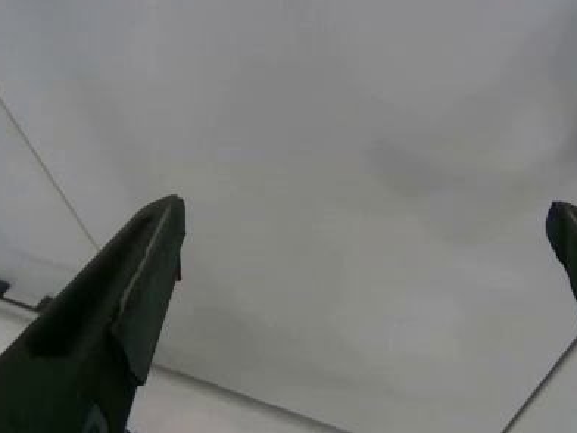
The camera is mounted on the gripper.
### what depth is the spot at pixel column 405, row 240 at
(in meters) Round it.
0.29 m.

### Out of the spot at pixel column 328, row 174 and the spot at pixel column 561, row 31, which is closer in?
The spot at pixel column 561, row 31.

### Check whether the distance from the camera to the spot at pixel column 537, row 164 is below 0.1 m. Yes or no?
No.

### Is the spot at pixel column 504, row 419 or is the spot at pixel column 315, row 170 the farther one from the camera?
The spot at pixel column 504, row 419.

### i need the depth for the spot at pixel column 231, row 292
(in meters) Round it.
0.43 m.

